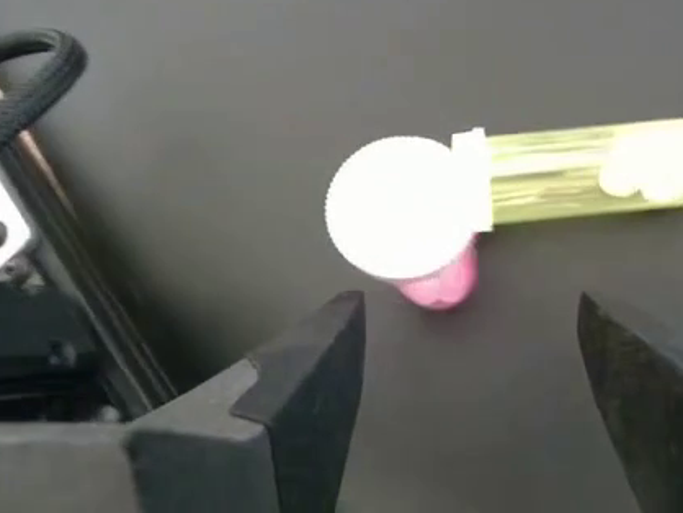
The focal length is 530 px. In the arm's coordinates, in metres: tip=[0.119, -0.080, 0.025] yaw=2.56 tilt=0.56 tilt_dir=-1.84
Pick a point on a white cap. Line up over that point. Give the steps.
White cap: pixel (406, 218)
Spot straight below the gripper: (481, 317)
Gap right in the image ≈ -0.007 m
Gap up in the image ≈ 0.016 m
Image right, in the arm's axes = (cos(yaw), sin(yaw)) = (cos(2.56), sin(2.56)) = (-0.836, 0.549)
Image up, in the arm's axes = (-sin(yaw), cos(yaw)) = (-0.549, -0.836)
Move = gap right × image right + gap up × image up = -0.007 × (-0.836, 0.549) + 0.016 × (-0.549, -0.836) = (-0.003, -0.017) m
Goal = tip + move = (0.119, -0.080) + (-0.003, -0.017) = (0.116, -0.097) m
Length of the move = √((-0.003)² + (-0.017)²) = 0.017 m
Lined up before moving (within 0.02 m)? 0.017 < 0.02, so yes
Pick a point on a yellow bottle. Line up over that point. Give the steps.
Yellow bottle: pixel (595, 175)
Spot straight below the gripper: (481, 317)
Gap right in the image ≈ 0.032 m
Gap up in the image ≈ 0.035 m
Image right, in the arm's axes = (cos(yaw), sin(yaw)) = (cos(2.56), sin(2.56)) = (-0.836, 0.549)
Image up, in the arm's axes = (-sin(yaw), cos(yaw)) = (-0.549, -0.836)
Move = gap right × image right + gap up × image up = 0.032 × (-0.836, 0.549) + 0.035 × (-0.549, -0.836) = (-0.046, -0.012) m
Goal = tip + move = (0.119, -0.080) + (-0.046, -0.012) = (0.073, -0.092) m
Length of the move = √((-0.046)² + (-0.012)²) = 0.048 m
Lined up before moving (within 0.02 m)? 0.048 ≥ 0.02, so no
